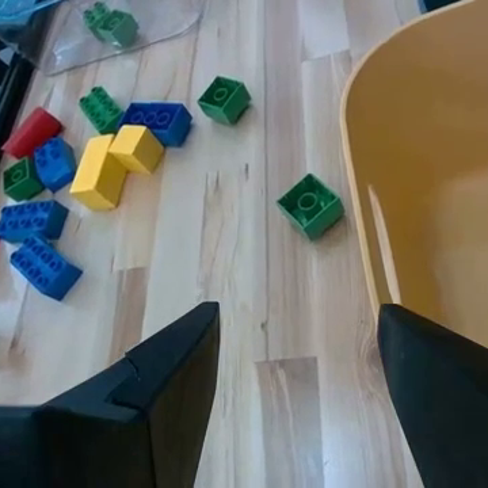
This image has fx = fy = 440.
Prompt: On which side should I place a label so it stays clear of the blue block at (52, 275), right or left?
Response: Right

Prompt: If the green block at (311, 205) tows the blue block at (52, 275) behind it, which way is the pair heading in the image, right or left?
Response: Right

